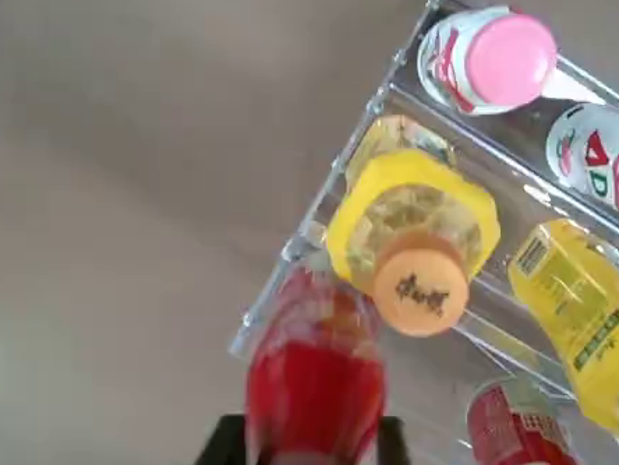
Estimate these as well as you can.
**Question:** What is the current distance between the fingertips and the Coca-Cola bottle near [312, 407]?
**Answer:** around 19 millimeters

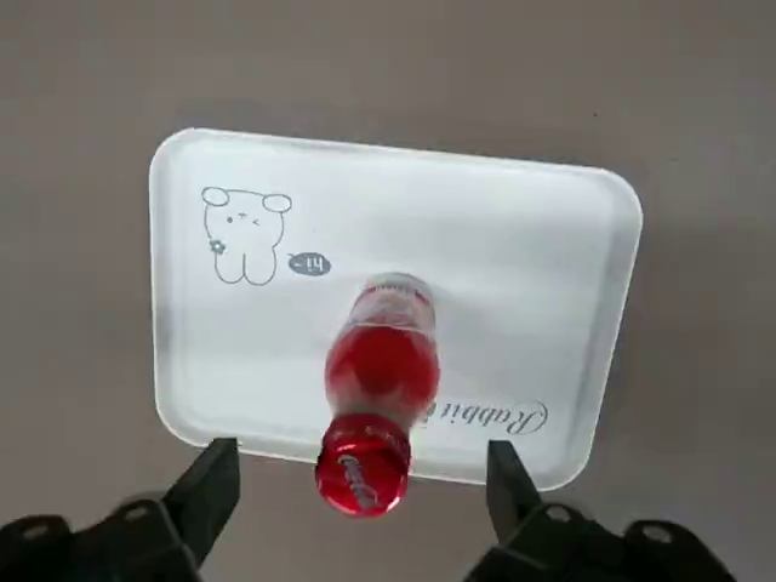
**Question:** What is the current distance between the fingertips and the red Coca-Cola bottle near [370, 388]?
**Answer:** around 22 millimeters

